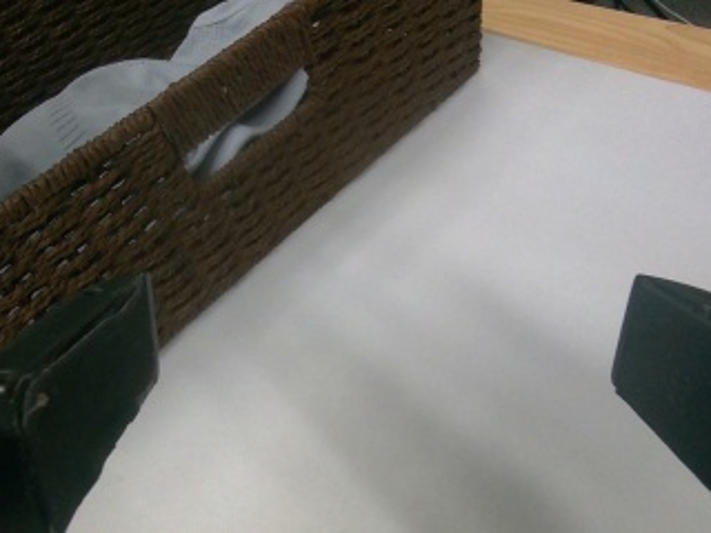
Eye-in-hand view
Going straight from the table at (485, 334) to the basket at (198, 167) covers 16.2 cm.
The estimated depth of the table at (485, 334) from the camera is 23.8 cm.
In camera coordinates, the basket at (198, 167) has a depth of 23.5 cm.
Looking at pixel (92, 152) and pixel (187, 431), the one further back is pixel (187, 431).
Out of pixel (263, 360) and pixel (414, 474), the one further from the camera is pixel (263, 360).
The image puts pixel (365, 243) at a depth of 28.2 cm.
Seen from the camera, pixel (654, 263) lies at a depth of 24.4 cm.
